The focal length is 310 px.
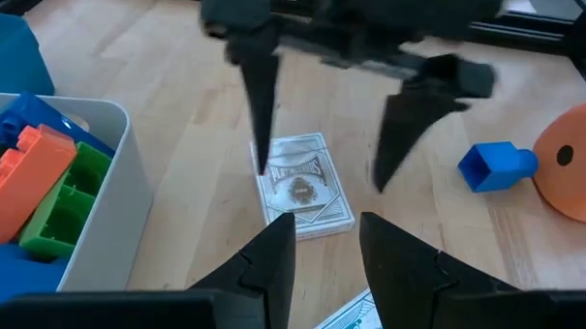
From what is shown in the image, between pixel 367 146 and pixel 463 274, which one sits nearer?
pixel 463 274

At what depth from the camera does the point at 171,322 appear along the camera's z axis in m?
0.04

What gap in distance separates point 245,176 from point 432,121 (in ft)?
0.50

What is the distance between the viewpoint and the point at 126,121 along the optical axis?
0.20 metres

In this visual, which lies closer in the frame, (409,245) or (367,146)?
(409,245)

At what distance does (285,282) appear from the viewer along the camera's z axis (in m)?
0.08

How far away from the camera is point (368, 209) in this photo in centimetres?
26.0

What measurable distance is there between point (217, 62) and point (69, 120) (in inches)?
7.53

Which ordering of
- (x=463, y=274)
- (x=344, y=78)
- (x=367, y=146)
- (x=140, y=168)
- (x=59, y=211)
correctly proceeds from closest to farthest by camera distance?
(x=463, y=274) < (x=59, y=211) < (x=140, y=168) < (x=367, y=146) < (x=344, y=78)

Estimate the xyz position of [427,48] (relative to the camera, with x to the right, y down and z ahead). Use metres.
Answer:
(0.180, -0.154, 0.415)

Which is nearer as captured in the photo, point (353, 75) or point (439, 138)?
point (439, 138)

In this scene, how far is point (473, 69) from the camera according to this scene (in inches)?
7.14

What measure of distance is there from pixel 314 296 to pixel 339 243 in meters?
0.04

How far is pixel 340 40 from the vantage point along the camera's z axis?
182 millimetres

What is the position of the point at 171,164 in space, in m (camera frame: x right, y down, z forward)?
(-0.105, 0.000, 0.272)

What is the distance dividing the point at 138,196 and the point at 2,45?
0.17 metres

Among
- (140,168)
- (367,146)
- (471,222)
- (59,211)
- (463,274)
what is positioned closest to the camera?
(463,274)

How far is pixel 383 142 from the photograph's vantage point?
22.3cm

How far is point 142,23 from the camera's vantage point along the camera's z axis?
397 millimetres

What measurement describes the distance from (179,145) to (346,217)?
0.527 feet

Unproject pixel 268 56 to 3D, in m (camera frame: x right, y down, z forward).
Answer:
(-0.013, -0.057, 0.168)

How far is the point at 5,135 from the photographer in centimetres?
18.8

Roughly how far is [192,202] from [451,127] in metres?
0.27
